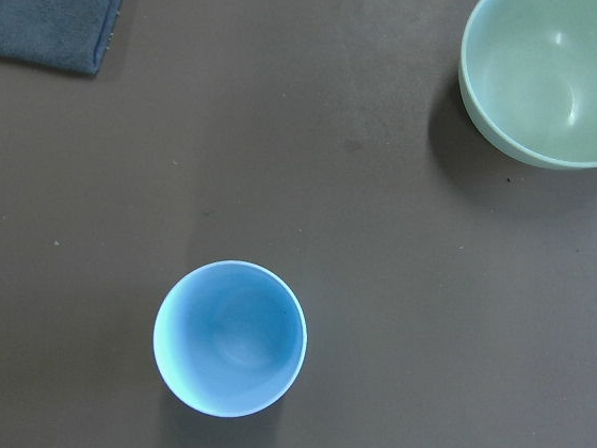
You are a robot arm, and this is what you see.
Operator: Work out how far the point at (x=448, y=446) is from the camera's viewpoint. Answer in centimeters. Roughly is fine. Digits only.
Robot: 32
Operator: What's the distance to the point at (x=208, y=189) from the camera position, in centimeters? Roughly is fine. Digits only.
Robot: 35
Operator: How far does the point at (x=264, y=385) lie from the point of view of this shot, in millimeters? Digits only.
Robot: 283
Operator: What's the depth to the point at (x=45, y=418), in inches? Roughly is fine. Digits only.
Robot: 13
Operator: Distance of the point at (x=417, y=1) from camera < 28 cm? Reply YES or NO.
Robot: NO
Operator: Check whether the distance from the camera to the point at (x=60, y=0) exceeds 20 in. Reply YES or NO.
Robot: NO
